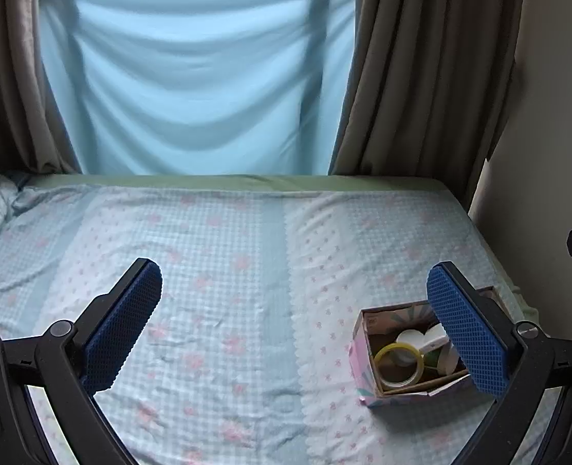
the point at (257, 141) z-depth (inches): 46.3
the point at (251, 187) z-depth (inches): 37.9
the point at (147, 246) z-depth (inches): 30.4
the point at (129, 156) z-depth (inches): 46.5
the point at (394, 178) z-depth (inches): 41.5
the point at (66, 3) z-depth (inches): 28.1
